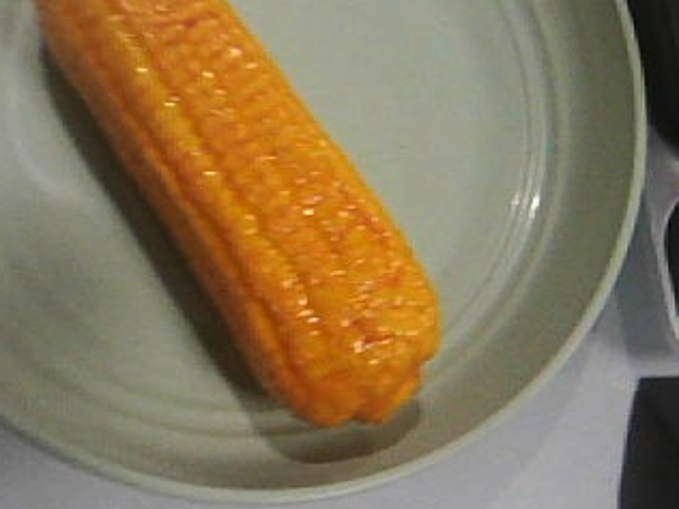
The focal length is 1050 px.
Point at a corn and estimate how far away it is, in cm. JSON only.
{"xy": [319, 284], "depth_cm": 21.5}
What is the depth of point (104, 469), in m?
0.210
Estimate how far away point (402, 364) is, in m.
0.219
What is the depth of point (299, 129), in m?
0.223
